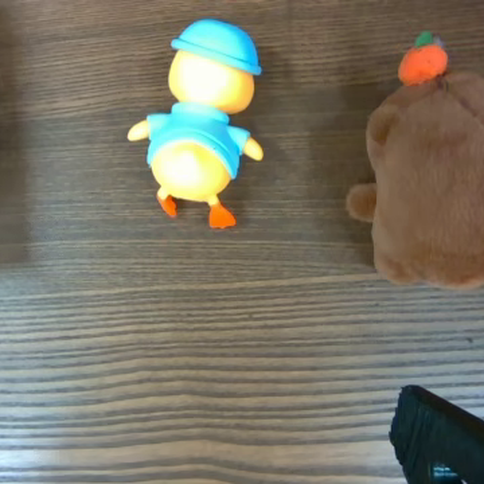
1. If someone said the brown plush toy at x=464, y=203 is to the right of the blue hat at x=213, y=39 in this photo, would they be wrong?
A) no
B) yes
A) no
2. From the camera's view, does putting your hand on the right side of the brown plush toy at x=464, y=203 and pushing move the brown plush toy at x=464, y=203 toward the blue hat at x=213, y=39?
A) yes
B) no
A) yes
